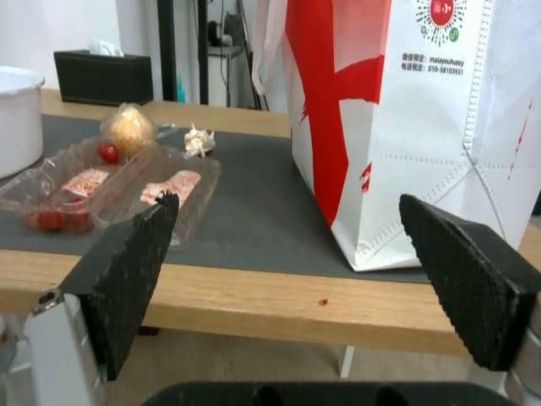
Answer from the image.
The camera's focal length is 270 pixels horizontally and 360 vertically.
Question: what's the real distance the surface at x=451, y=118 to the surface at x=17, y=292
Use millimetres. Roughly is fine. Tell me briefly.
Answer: That's roughly 431mm.

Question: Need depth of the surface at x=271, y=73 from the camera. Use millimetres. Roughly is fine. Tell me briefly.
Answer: About 332mm from the camera.

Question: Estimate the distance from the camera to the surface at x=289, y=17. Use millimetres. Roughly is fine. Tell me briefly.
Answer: Estimated at 312mm.

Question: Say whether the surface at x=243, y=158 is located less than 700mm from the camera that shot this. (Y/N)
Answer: Y.

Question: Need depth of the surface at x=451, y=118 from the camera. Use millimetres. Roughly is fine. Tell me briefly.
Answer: Its depth is about 270mm.

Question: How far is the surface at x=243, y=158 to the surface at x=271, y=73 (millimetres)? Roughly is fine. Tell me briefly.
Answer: Around 214mm.

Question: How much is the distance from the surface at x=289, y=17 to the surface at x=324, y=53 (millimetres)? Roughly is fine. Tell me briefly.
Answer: About 63mm, straight-line.

